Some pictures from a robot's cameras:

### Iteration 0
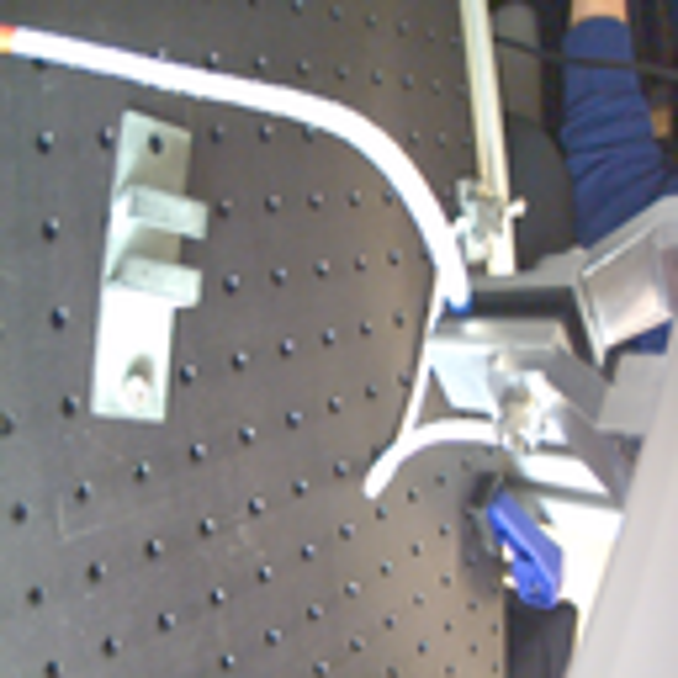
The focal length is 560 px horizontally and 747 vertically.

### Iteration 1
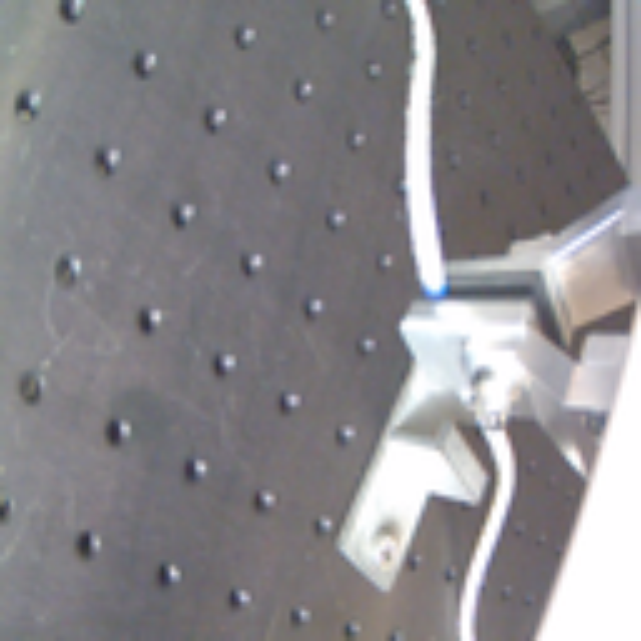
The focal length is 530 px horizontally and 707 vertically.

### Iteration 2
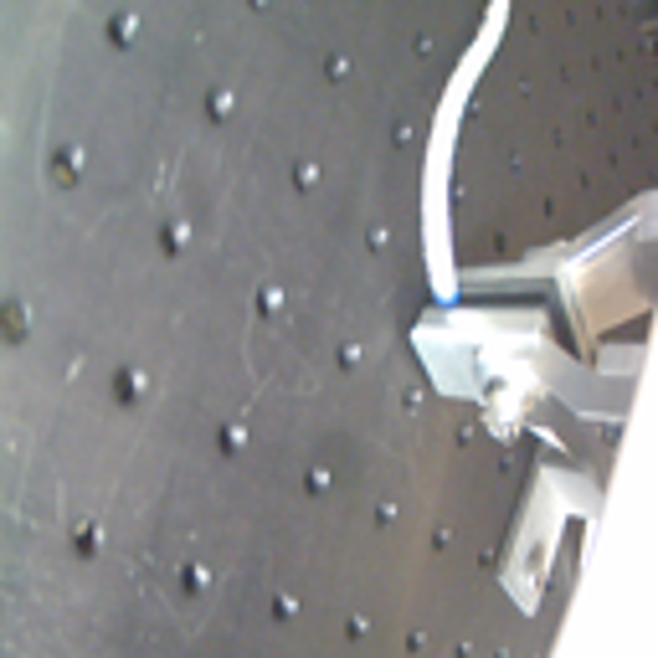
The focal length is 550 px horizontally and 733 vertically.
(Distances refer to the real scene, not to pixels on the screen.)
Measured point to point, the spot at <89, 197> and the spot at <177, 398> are 4 cm apart.
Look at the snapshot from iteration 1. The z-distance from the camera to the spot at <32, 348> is 12 cm.
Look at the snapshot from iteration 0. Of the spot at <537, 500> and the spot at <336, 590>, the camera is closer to the spot at <336, 590>.
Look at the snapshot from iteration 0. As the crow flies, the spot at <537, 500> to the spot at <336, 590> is 16 cm.
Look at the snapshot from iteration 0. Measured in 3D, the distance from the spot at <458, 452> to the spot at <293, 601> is 13 cm.
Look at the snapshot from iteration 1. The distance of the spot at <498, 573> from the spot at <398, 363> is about 11 cm.
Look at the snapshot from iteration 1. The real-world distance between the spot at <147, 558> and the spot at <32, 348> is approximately 5 cm.
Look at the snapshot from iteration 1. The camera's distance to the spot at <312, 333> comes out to 17 cm.
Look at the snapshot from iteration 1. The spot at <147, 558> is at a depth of 14 cm.
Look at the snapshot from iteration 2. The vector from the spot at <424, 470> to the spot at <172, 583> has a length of 8 cm.
